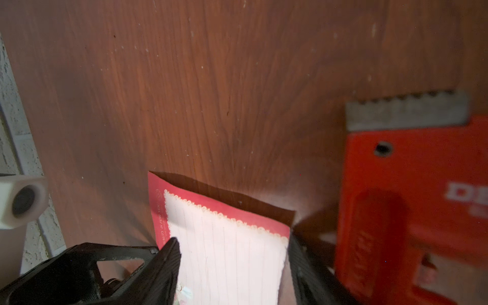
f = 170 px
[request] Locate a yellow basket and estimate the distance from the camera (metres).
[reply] Yellow basket not visible.
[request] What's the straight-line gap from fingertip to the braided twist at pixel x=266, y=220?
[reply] No braided twist in view.
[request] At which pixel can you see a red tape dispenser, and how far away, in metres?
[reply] x=409, y=197, 0.052 m
